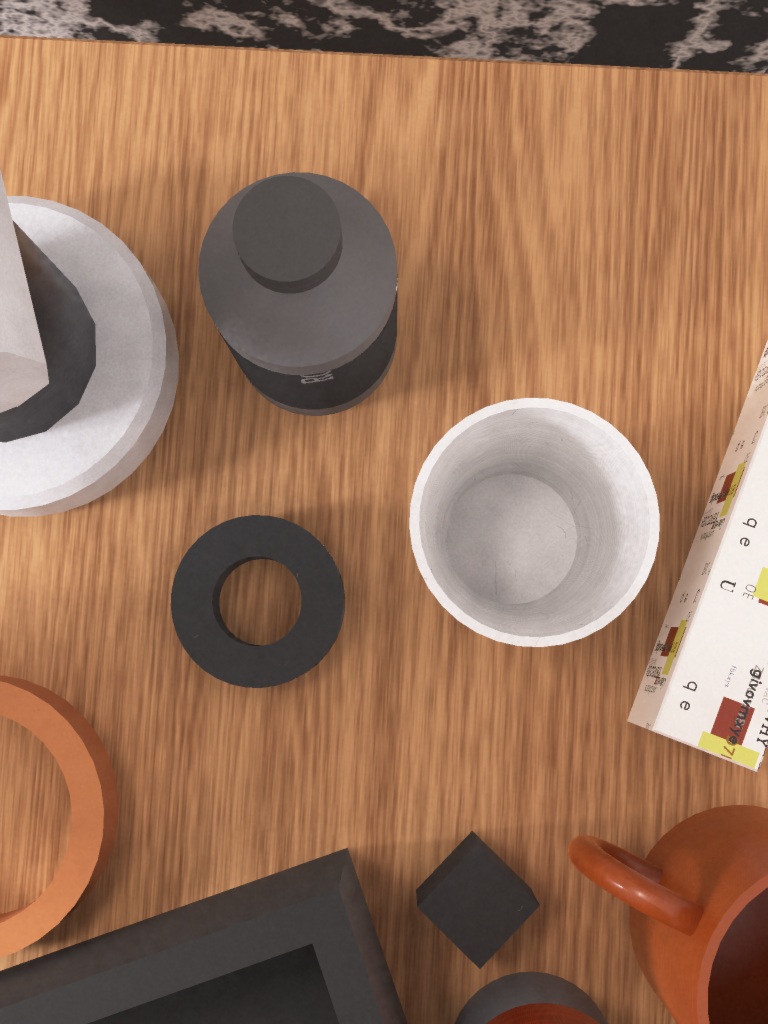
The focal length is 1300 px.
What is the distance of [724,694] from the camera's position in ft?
1.413

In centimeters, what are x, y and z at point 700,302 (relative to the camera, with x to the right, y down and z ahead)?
(12.0, -7.9, 49.2)

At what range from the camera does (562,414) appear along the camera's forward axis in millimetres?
407

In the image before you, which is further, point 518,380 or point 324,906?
point 518,380

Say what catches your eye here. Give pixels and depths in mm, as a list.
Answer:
- mug (716, 891): 386 mm
- bottle (303, 291): 371 mm

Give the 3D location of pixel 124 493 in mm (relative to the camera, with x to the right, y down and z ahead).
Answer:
(-97, -7, 487)

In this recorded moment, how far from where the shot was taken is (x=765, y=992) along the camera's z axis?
46.5 centimetres

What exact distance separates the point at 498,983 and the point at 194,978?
4.78 inches

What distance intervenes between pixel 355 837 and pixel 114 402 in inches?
7.05

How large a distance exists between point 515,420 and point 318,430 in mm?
98

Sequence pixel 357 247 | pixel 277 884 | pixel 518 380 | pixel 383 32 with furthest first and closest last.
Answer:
pixel 383 32 → pixel 518 380 → pixel 277 884 → pixel 357 247

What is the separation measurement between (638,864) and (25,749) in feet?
0.735

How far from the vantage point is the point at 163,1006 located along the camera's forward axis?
1.533ft

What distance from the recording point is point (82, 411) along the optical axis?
45.5 centimetres

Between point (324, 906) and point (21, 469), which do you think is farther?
point (21, 469)

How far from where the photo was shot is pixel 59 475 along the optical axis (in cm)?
45.3

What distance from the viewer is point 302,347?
0.391 metres

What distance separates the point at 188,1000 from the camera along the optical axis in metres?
0.468
